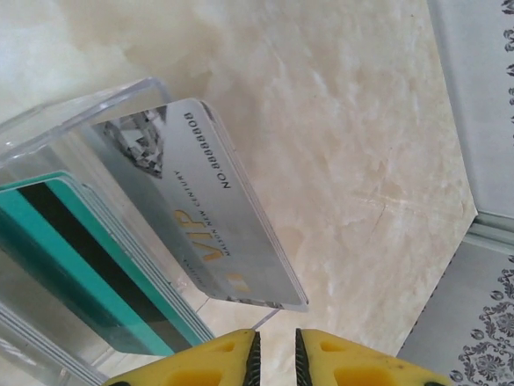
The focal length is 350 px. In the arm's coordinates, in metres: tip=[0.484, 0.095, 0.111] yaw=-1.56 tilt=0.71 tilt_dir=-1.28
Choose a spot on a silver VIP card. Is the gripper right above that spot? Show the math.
Silver VIP card: pixel (202, 207)
Where the gripper would land: (176, 269)
Error right in the picture ~ 0.000 m
Error up in the picture ~ 0.031 m
Picture right, in the arm's axes = (cos(yaw), sin(yaw)) = (cos(-1.56), sin(-1.56)) = (0.011, -1.000)
Picture up, in the arm's axes = (-sin(yaw), cos(yaw)) = (1.000, 0.011)
Move = error right * picture right + error up * picture up = 0.000 * (0.011, -1.000) + 0.031 * (1.000, 0.011) = (0.031, 0.000) m
Target = tip + move = (0.484, 0.095) + (0.031, 0.000) = (0.515, 0.095) m
Distance to move = sqrt(0.031**2 + 0.000**2) = 0.031 m
Lined up (within 0.02 m)? 0.031 >= 0.02, so no
